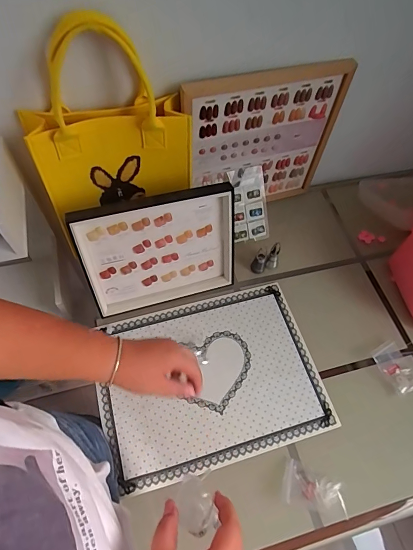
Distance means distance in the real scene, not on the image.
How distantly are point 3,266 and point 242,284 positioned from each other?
56.7cm

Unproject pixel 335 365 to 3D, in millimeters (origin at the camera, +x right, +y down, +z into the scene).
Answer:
(248, 174, 683)

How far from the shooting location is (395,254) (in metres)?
0.753

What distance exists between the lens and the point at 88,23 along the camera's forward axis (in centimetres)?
44.4

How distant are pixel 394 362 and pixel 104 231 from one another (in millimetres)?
586

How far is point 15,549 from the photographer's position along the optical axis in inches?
8.38

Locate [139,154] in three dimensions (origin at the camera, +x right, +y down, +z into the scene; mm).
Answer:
(-116, -207, 609)

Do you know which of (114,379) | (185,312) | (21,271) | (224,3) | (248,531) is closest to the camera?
(114,379)

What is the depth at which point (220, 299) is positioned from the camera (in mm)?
727

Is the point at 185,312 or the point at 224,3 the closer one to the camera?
the point at 224,3

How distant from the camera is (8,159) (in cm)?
59.6

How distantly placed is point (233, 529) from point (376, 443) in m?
0.356

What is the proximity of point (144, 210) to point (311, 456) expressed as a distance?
496 millimetres

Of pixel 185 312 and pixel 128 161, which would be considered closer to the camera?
pixel 128 161

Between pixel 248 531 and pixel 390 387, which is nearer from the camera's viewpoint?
pixel 248 531

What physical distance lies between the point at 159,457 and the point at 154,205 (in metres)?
0.410

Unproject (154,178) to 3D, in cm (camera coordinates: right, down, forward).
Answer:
(-9.5, -17.6, 65.1)

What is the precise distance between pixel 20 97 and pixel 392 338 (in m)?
0.761

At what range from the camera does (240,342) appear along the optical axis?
0.685 m

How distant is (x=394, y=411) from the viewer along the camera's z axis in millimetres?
629

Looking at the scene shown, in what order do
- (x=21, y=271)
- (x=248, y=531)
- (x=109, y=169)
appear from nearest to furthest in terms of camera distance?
1. (x=248, y=531)
2. (x=109, y=169)
3. (x=21, y=271)

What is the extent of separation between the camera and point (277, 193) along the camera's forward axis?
0.851 meters

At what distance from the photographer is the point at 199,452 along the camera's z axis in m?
0.587
